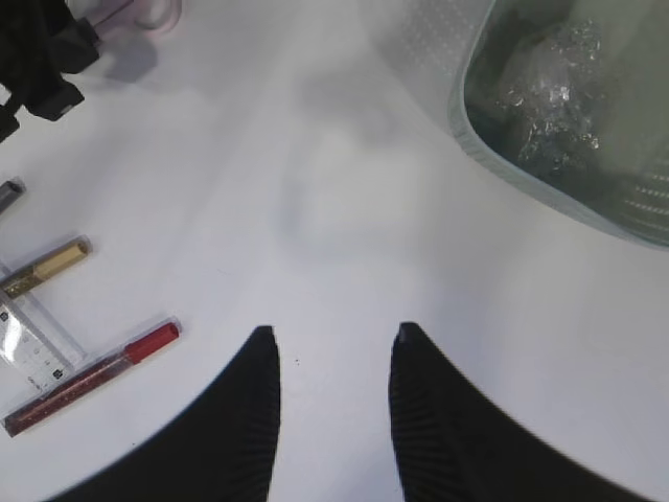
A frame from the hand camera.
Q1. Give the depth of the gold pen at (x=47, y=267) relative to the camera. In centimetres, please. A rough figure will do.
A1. 33 centimetres.

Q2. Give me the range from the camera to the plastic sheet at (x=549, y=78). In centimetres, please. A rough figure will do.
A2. 29 centimetres.

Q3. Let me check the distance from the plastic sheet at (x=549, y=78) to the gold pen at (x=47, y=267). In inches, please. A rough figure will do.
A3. 13 inches.

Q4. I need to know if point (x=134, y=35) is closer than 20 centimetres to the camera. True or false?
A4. False.

